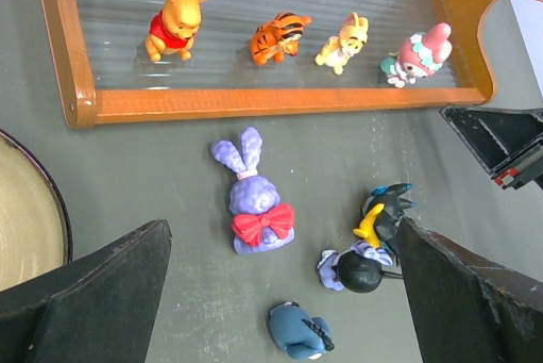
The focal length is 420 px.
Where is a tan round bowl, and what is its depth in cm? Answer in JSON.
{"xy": [1, 218], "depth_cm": 19.9}
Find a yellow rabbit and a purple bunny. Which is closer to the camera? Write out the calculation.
Yellow rabbit: pixel (343, 47), depth ≈ 35.8 cm
Purple bunny: pixel (264, 220), depth ≈ 28.5 cm
Comparison: 28.5 < 35.8
Answer: purple bunny
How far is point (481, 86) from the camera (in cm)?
52.5
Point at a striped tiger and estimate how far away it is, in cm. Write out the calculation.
Position in the image: (275, 37)
Edges: (257, 29), (298, 47)
Apparent span = √((298 − 257)² + (47 − 29)²) = 45 px
Actual span ≈ 3.5 cm
Distance from the camera = focal length × actual span / apparent span = 420 × 3.5 / 45 = 32.7 cm
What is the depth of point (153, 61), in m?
0.282
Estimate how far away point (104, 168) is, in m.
0.265
